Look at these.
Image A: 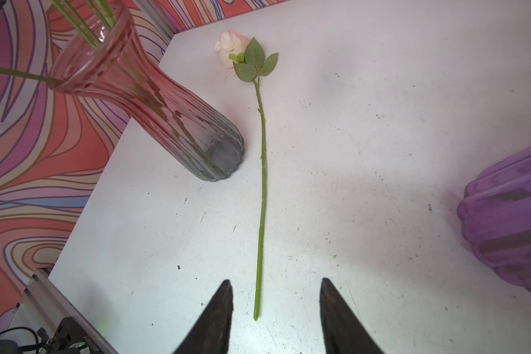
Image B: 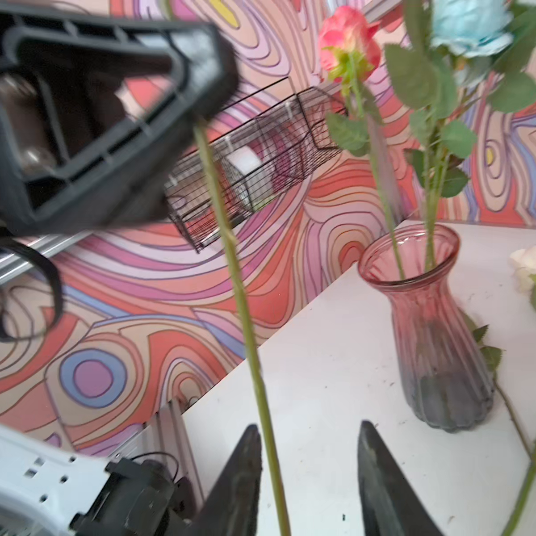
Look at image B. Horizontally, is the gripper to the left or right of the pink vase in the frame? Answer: left
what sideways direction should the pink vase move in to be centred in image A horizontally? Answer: right
